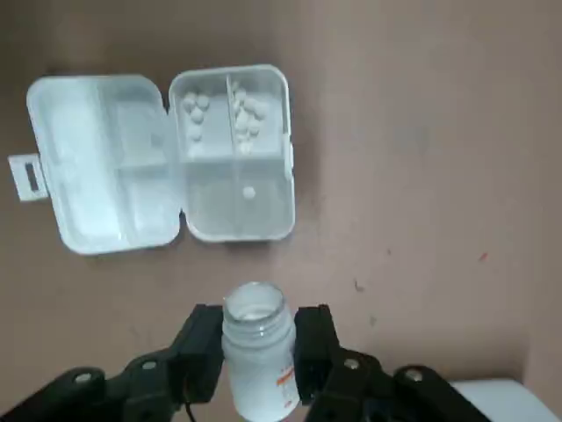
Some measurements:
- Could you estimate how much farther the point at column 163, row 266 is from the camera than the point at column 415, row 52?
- 0.03 m
